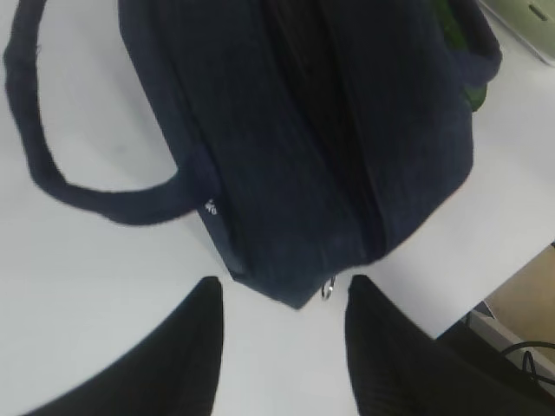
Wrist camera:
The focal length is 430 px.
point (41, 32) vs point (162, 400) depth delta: 26.3 cm
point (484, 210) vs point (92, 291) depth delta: 5.8 cm
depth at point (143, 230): 32.7 cm
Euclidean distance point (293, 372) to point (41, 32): 32.6 cm
